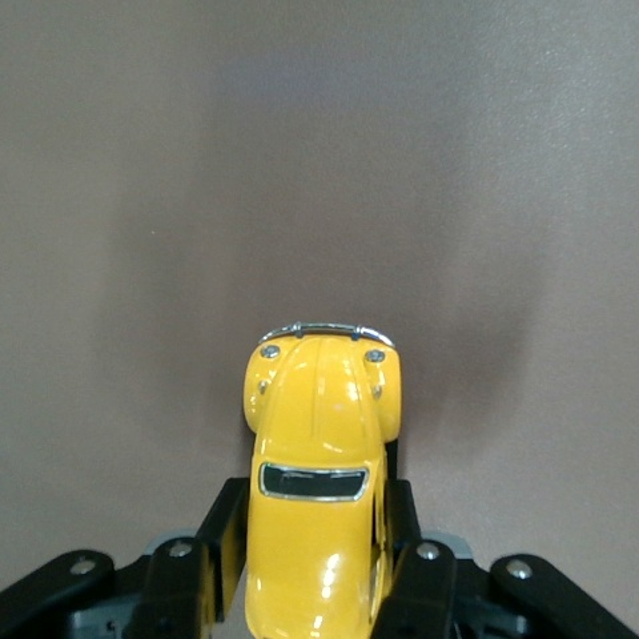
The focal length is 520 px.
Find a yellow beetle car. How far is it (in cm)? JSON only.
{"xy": [322, 382], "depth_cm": 14.2}
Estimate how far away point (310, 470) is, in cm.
13.8
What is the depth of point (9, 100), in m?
0.17
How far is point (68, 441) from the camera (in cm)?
18.0
